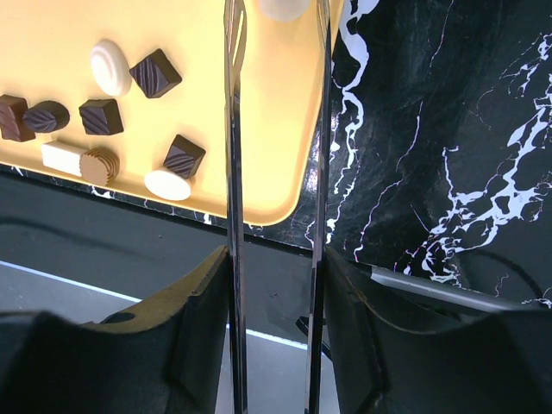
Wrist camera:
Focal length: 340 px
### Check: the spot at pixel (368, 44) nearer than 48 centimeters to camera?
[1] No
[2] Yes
[2] Yes

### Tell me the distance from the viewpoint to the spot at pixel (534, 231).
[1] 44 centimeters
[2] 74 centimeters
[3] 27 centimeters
[3] 27 centimeters

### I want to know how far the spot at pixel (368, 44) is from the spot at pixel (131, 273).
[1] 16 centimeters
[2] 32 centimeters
[2] 32 centimeters

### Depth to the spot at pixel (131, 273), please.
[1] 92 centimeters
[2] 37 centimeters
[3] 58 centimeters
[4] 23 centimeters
[2] 37 centimeters

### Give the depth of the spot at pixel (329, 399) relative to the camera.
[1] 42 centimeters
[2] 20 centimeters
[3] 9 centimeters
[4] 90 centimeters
[1] 42 centimeters

